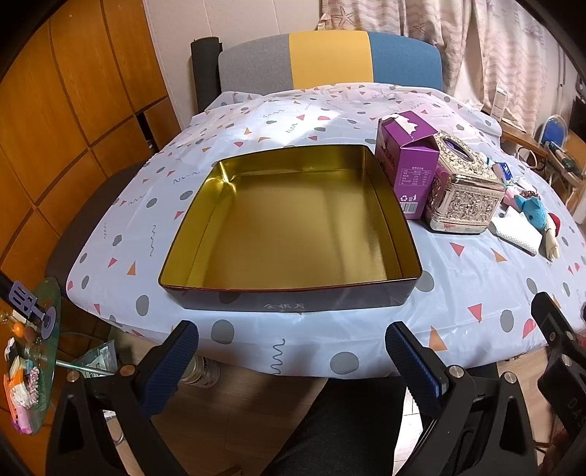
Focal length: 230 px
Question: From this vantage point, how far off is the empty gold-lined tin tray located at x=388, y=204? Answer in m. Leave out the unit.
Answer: 0.274

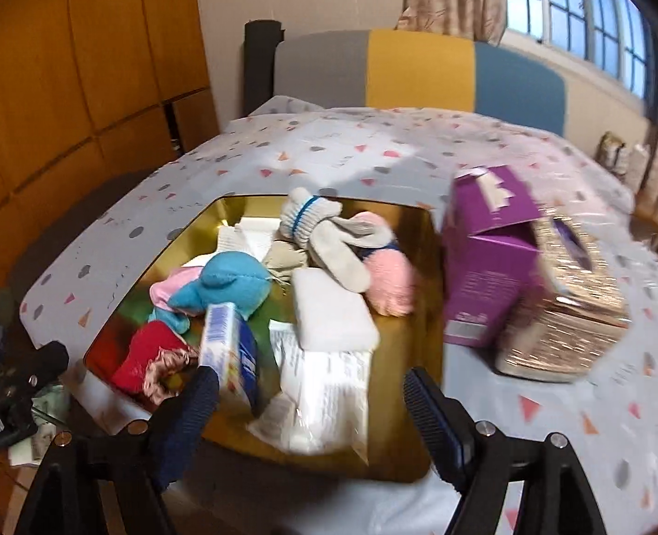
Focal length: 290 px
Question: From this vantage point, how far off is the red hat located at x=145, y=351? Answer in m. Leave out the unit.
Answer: 0.194

